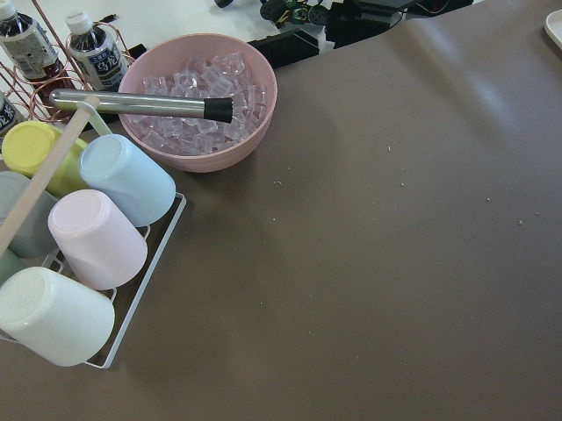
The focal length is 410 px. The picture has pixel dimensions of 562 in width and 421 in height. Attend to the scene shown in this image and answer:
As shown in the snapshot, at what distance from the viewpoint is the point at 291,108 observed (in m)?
0.615

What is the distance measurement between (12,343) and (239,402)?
277 mm

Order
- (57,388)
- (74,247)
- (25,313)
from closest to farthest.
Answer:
(25,313) → (74,247) → (57,388)

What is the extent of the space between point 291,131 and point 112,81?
0.278 m

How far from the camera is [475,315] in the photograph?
0.482m

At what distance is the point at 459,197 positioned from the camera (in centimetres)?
54.7

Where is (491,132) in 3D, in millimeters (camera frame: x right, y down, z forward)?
(304, -117, 590)

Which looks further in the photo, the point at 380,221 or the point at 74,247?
the point at 380,221

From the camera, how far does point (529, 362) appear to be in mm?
459

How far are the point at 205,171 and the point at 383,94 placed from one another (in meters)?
0.301

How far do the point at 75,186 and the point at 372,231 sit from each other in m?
0.356

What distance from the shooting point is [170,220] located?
0.538m

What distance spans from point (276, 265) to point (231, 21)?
1.794 feet

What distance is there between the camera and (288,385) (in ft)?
1.488

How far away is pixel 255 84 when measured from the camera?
1.793ft

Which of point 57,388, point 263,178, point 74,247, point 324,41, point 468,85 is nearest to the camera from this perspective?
point 74,247

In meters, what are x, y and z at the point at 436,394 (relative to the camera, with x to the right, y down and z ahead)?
(0.170, 0.199, 0.447)

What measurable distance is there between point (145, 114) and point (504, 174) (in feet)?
1.572

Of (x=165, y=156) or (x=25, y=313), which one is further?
(x=165, y=156)

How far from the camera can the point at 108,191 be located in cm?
39.5

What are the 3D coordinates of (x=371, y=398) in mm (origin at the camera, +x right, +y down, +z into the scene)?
(98, 203, 446)

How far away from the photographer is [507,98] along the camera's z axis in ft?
2.017

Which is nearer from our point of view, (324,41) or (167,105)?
(167,105)
